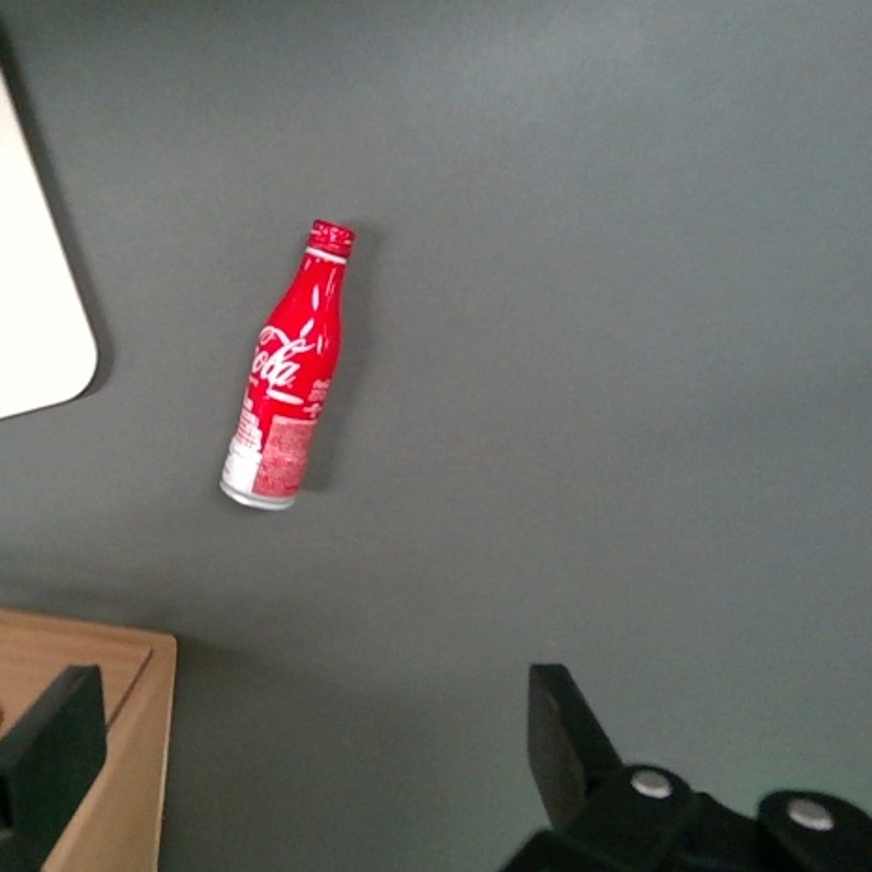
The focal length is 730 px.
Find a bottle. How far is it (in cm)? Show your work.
Pixel: (297, 349)
Edges: (254, 507), (332, 223)
Apparent size = √((332 − 254)² + (507 − 223)²) = 295 px
Physical size ≈ 18.5 cm
Depth = focal length × physical size / apparent size = 730 × 18.5 / 295 = 45.8 cm
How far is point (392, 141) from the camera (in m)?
0.46
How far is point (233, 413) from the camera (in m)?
0.51
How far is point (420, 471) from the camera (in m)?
0.51
